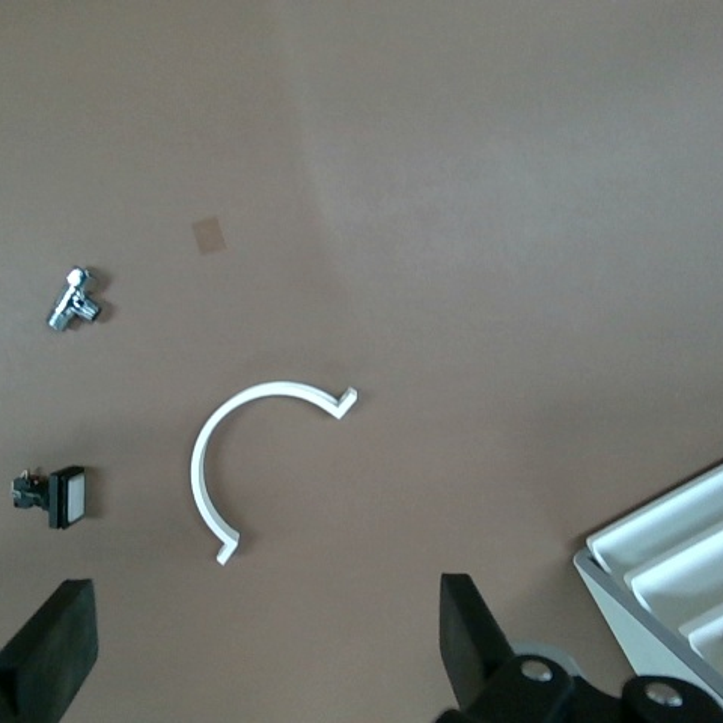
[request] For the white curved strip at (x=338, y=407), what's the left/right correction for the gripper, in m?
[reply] Probably 0.037 metres right.
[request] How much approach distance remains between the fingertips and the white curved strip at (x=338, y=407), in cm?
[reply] That'd be 35.3 centimetres.
